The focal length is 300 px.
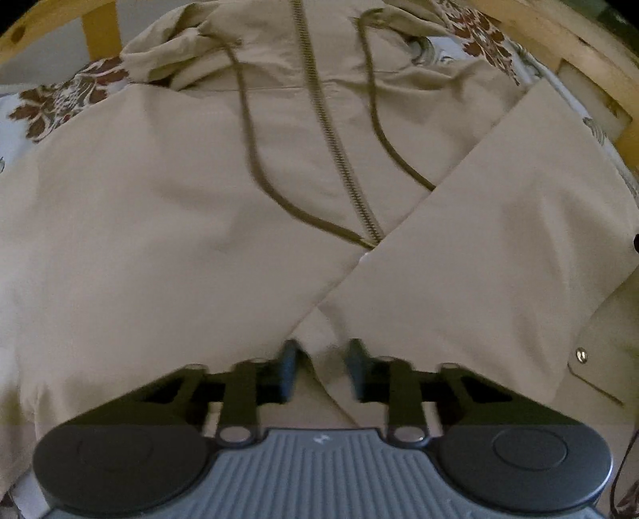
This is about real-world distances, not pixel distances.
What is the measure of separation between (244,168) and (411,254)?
126 mm

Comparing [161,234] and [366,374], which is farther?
[161,234]

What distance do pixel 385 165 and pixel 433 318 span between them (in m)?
0.13

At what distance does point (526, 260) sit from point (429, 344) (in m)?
0.10

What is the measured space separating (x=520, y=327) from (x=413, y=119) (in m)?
0.20

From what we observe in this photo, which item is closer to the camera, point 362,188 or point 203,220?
point 203,220

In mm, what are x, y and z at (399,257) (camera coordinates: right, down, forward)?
(47, -12, 177)

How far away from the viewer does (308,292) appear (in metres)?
0.18

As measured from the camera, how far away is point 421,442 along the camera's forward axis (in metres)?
0.05

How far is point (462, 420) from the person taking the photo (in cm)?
6.0

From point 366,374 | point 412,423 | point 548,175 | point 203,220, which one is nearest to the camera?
point 412,423

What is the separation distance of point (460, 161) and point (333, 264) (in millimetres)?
164

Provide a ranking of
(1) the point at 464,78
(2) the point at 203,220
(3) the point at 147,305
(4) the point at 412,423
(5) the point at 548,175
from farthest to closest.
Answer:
(1) the point at 464,78
(5) the point at 548,175
(2) the point at 203,220
(3) the point at 147,305
(4) the point at 412,423

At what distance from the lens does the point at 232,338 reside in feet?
0.51

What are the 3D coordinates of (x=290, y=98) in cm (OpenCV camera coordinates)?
(-2.5, -13.9, 20.0)

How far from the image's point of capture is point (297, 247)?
187 mm

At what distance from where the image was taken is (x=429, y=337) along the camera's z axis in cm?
15.9

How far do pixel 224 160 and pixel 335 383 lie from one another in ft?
0.53

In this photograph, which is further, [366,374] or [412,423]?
[366,374]

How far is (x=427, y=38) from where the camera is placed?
239mm

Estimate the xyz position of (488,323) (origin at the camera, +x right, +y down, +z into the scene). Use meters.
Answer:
(0.103, 0.029, 0.163)

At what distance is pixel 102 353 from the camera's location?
12.7cm

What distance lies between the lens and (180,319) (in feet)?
0.49
